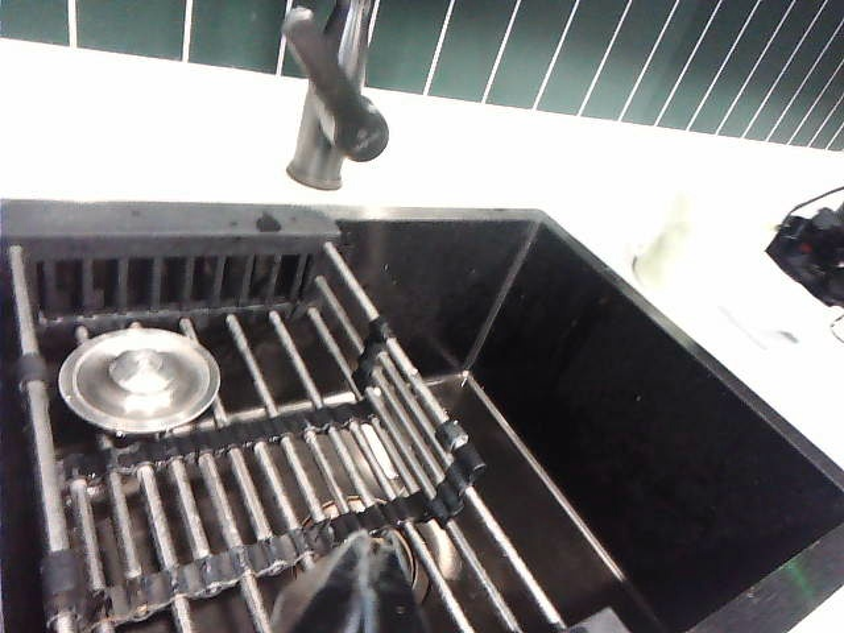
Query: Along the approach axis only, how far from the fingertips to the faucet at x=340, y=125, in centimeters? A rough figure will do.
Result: About 36 centimeters.
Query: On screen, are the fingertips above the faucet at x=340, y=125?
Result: No.
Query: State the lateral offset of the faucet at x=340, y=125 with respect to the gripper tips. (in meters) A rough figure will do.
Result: For the faucet at x=340, y=125: 0.06 meters to the left.
